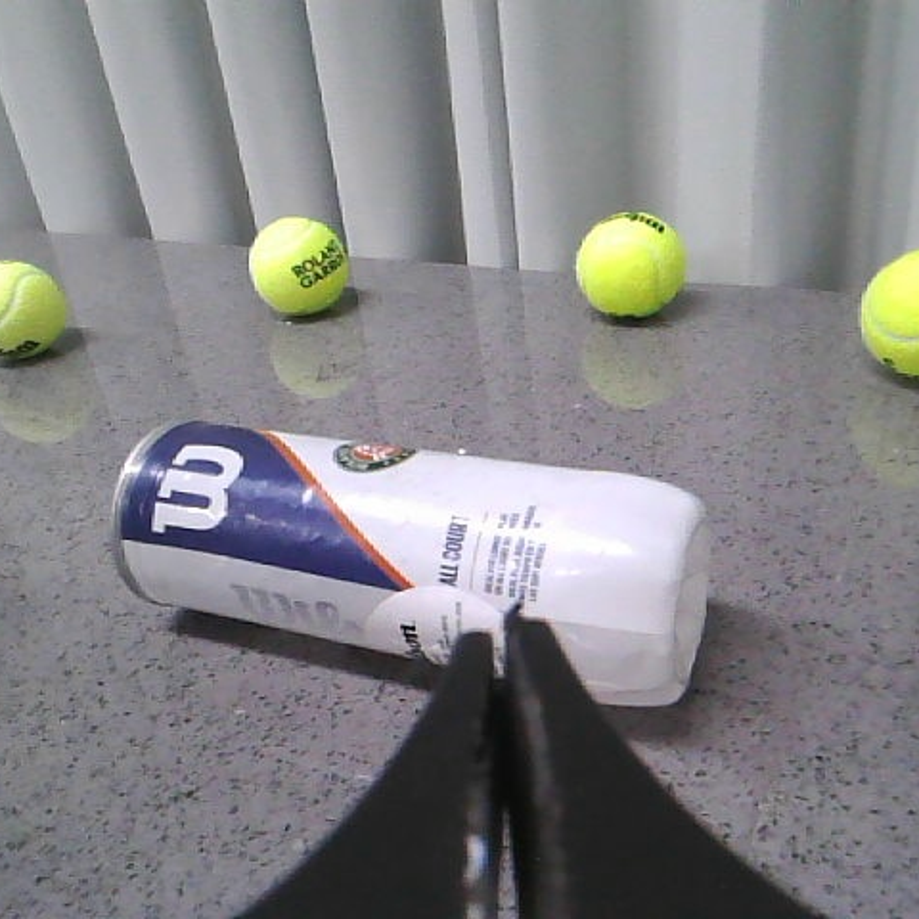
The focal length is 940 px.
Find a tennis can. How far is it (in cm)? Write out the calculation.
Location: (385, 546)
Endpoints: (388, 652), (433, 452)
Apparent span = sqrt((433 - 388)^2 + (652 - 452)^2) = 205 px
Actual span ≈ 6.9 cm
Depth = focal length * actual span / apparent span = 940 * 6.9 / 205 = 31.6 cm
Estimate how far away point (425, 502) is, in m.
0.309
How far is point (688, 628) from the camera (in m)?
0.297
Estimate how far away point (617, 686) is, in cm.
29.0
